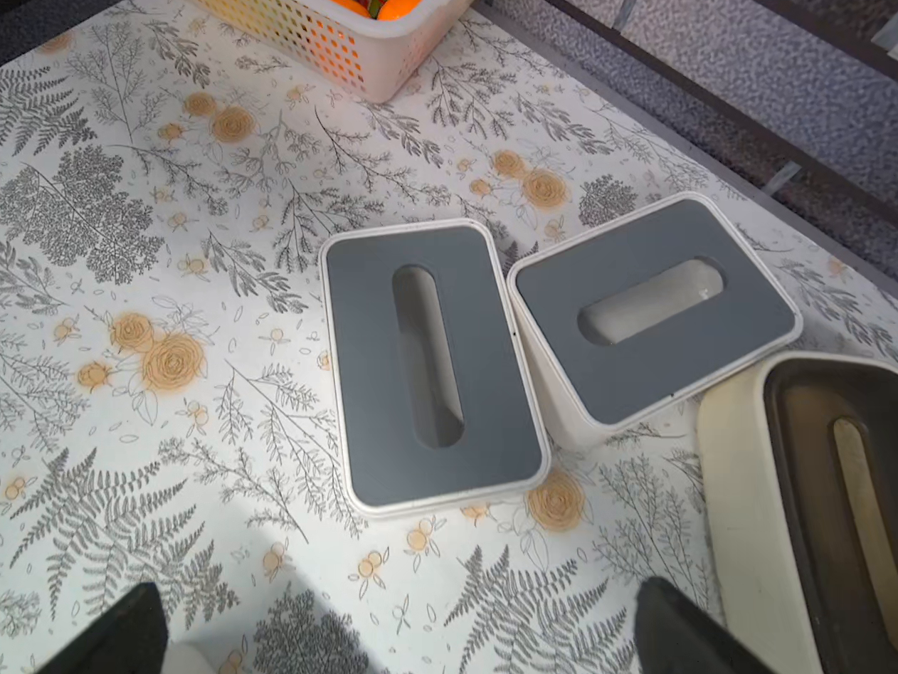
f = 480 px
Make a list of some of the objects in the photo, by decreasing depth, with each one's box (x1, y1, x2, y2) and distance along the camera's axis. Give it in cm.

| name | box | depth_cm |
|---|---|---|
| gray-topped tissue box | [507, 193, 802, 448] | 34.4 |
| gray-topped tissue box | [319, 219, 550, 517] | 30.4 |

